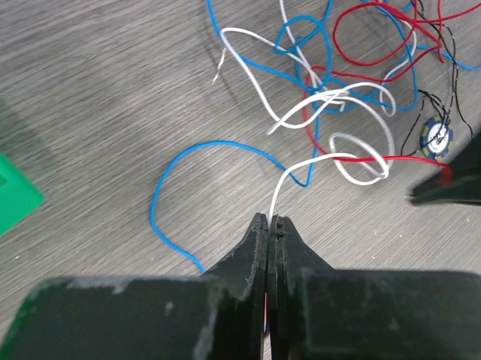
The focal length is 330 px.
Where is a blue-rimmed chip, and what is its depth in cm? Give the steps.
Pixel: (435, 149)
Endpoints: (427, 157), (443, 123)
Size in pixels = √((443 - 427)² + (157 - 123)²) = 38 px
Real size ≈ 3.4 cm
Depth = focal length · real size / size in pixels = 330 · 3.4 / 38 = 29.5 cm
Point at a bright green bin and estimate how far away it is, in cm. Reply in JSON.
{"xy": [1, 196], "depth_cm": 13.2}
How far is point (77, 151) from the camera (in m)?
0.175
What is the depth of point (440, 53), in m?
0.276
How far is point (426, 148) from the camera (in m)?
0.287
